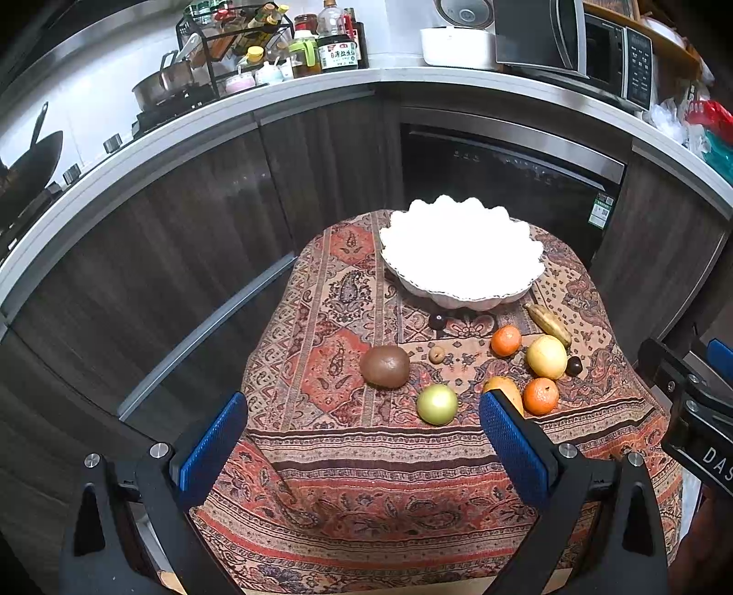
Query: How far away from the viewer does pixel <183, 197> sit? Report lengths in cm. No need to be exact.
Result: 39 centimetres
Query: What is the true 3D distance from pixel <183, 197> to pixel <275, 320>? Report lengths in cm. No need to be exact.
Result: 28 centimetres
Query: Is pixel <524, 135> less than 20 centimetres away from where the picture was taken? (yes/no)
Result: no
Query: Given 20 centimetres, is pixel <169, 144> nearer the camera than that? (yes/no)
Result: no
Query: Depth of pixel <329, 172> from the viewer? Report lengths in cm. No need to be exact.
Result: 63 centimetres
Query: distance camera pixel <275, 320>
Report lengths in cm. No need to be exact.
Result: 46 centimetres
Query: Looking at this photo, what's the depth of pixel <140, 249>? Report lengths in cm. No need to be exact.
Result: 36 centimetres
